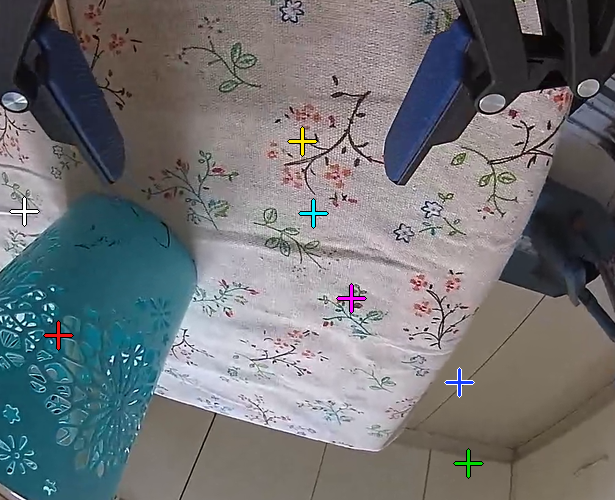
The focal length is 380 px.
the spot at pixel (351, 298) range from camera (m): 0.206
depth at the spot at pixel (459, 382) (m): 0.971
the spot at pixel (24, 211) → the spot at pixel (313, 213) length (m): 0.220
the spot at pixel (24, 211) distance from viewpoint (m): 0.223
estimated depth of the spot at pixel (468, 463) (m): 1.099
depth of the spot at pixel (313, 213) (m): 0.175
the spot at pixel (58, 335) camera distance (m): 0.129
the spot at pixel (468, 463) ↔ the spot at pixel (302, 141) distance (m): 1.370
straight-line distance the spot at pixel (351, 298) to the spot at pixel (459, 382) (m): 0.939
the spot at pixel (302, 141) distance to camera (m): 0.151
